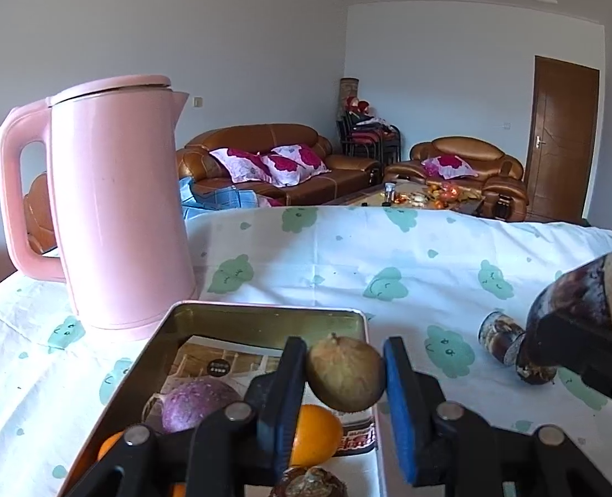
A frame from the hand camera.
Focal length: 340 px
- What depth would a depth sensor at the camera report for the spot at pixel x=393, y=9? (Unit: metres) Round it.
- 3.7 meters
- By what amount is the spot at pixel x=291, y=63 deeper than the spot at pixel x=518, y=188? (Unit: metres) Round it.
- 0.6 meters
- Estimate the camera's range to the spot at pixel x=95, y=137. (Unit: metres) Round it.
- 0.2 meters
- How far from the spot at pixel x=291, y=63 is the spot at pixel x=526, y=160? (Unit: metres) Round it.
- 3.1 meters
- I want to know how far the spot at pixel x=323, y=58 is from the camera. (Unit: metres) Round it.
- 3.9 meters
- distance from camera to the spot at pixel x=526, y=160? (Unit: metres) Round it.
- 3.5 meters
